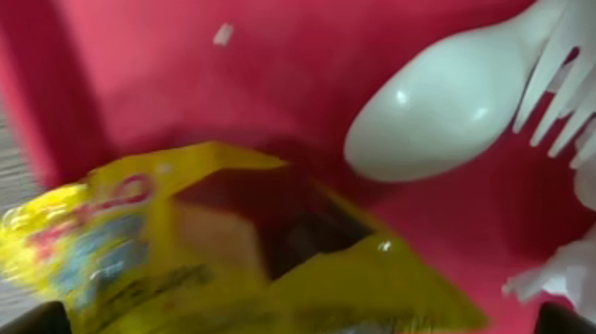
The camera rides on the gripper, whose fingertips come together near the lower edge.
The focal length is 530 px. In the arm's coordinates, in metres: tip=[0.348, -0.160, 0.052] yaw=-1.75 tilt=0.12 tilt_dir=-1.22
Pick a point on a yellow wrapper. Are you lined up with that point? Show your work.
Yellow wrapper: at (209, 261)
Where the gripper would land: (301, 328)
Gap right in the picture: about -0.016 m
Gap up in the picture: about 0.011 m
Picture right, in the arm's axes = (cos(yaw), sin(yaw)) = (cos(-1.75), sin(-1.75)) = (-0.178, -0.984)
Picture up, in the arm's axes = (-sin(yaw), cos(yaw)) = (0.984, -0.178)
Move = gap right * picture right + gap up * picture up = -0.016 * (-0.178, -0.984) + 0.011 * (0.984, -0.178) = (0.014, 0.014) m
Target = tip + move = (0.348, -0.160) + (0.014, 0.014) = (0.362, -0.146) m
Length of the move = sqrt(0.014^2 + 0.014^2) = 0.01980 m
Lined up (within 0.02 m)? 0.01980 < 0.02, so yes
